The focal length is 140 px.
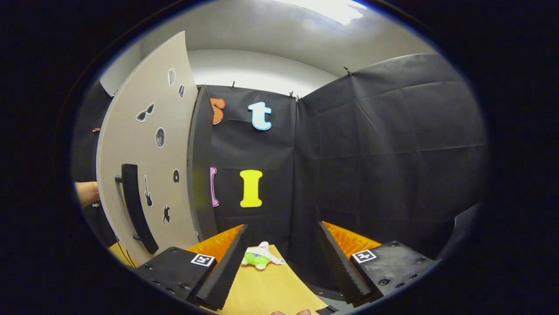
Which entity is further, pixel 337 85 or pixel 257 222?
pixel 257 222

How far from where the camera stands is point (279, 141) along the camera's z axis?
109.1 cm

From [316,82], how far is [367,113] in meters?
1.150

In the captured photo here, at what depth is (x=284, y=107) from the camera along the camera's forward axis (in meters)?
1.131

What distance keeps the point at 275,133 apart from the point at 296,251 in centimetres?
117.4

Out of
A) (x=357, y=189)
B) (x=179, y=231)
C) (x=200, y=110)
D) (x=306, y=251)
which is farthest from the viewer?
(x=306, y=251)

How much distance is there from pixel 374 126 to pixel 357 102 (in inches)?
7.64

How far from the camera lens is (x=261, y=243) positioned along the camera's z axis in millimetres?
689

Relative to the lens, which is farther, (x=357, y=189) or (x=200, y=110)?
(x=357, y=189)

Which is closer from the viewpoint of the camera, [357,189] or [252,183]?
[357,189]

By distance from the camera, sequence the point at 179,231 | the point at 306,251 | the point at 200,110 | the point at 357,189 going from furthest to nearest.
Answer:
the point at 306,251 > the point at 357,189 > the point at 200,110 > the point at 179,231

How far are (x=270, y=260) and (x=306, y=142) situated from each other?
0.901 metres

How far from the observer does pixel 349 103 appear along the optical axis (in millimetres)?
673

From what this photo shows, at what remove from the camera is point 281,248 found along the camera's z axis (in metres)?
1.062

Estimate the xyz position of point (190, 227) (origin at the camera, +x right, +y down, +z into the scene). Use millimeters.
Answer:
(-281, 236, 323)

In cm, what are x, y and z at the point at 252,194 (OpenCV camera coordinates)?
(-20.7, 28.2, 98.2)

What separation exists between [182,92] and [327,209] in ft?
3.077

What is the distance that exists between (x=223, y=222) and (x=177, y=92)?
3.123ft

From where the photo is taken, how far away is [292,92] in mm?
1217

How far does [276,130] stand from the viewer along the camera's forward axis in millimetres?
1084

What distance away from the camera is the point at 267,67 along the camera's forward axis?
3.731 feet

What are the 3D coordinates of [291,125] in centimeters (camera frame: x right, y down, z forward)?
(9.7, -33.6, 114.8)

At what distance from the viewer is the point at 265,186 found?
1028 millimetres
